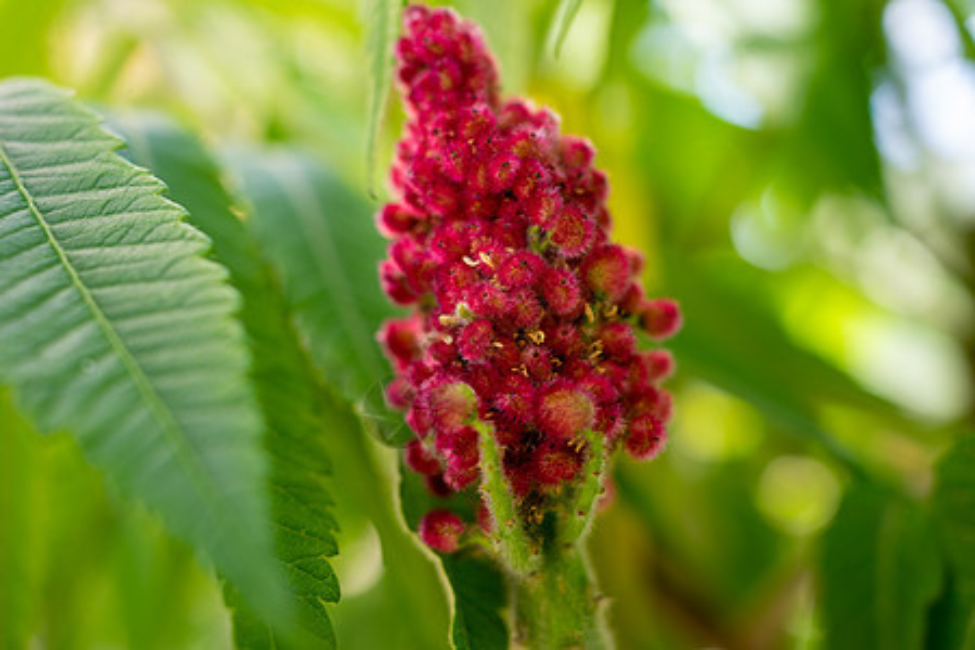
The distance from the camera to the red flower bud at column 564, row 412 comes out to 8.9 inches.
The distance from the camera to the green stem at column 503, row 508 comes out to 8.8 inches.
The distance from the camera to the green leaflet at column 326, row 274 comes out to 11.2 inches.
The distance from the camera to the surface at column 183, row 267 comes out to 8.2 inches.
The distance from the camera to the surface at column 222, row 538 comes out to 7.2 inches.
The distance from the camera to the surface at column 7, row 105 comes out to 9.9 inches.
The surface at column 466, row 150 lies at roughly 9.7 inches from the camera.
